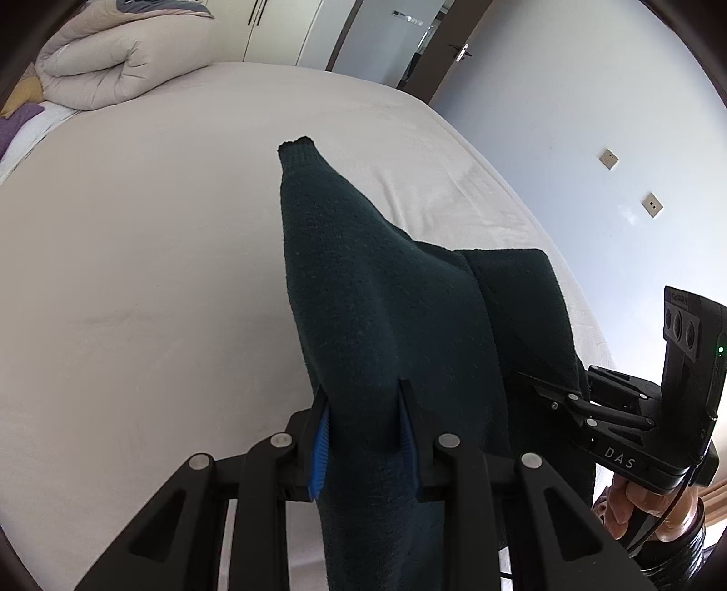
please estimate depth for the pale bed sheet near (136, 272)
(in millimetres) No need to be exact. ~214 mm
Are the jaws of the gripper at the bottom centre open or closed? Partly open, around dark fabric
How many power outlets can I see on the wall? Two
The spot at pixel (527, 227) vs the spot at pixel (228, 293), which is nearer the lens? The spot at pixel (228, 293)
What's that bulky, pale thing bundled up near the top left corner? A folded comforter
For this image, determine the depth of the spot at pixel (495, 224). (in millimetres) No need to be exact. ~514 mm
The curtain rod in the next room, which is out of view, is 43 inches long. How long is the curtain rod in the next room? 43 inches
